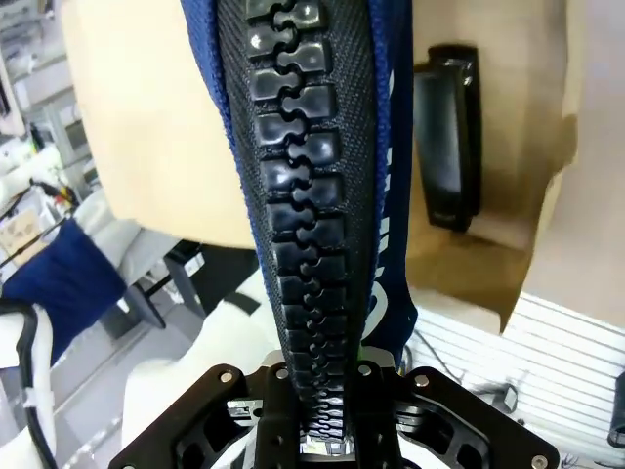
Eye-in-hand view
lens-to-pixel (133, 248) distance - 1.445 metres
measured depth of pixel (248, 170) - 0.064 metres
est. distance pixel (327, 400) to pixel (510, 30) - 0.212 metres
